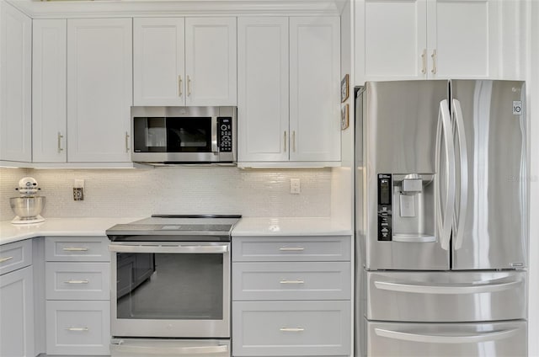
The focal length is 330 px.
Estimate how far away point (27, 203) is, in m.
2.34
